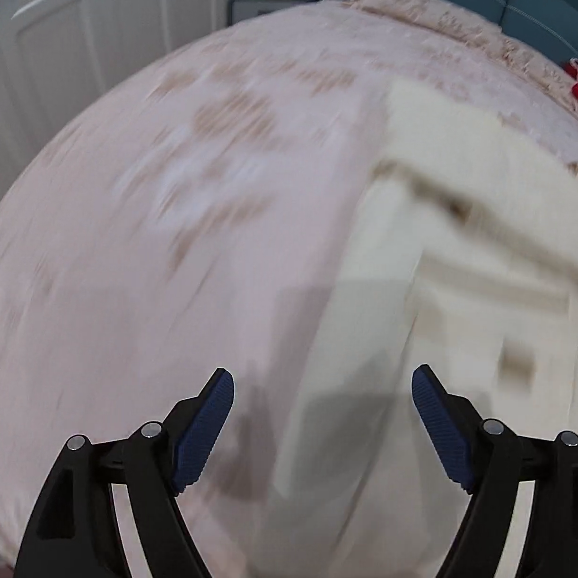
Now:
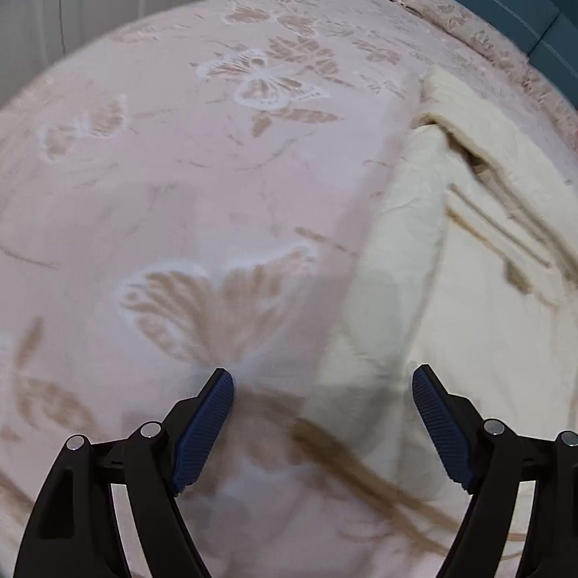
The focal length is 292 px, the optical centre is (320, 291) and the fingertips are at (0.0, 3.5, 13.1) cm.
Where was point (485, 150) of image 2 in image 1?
[462, 189]
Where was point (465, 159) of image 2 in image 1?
[441, 206]
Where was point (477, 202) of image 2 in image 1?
[463, 265]
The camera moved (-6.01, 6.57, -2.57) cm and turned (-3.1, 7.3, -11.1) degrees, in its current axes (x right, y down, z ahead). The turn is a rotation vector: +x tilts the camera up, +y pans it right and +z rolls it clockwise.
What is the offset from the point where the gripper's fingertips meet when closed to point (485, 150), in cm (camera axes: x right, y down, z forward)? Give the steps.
In image 1: (462, 189)
Lens distortion: too large to triangulate
Depth ~ 23.4 cm
Right of the camera ~ 16.5 cm
Down from the camera ~ -14.2 cm
From the fingertips = (right, down, depth) - fingertips = (16.5, -14.2, 23.4) - (0.0, 3.5, 13.1) = (16.5, -17.7, 10.3) cm
Between the fingers? no
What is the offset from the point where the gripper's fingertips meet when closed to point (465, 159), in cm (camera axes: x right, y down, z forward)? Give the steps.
In image 1: (441, 206)
Lens distortion: too large to triangulate
Depth ~ 22.8 cm
Right of the camera ~ 13.5 cm
Down from the camera ~ -12.3 cm
From the fingertips = (right, down, depth) - fingertips = (13.5, -12.3, 22.8) - (0.0, 3.5, 13.1) = (13.5, -15.8, 9.7) cm
Between the fingers? no
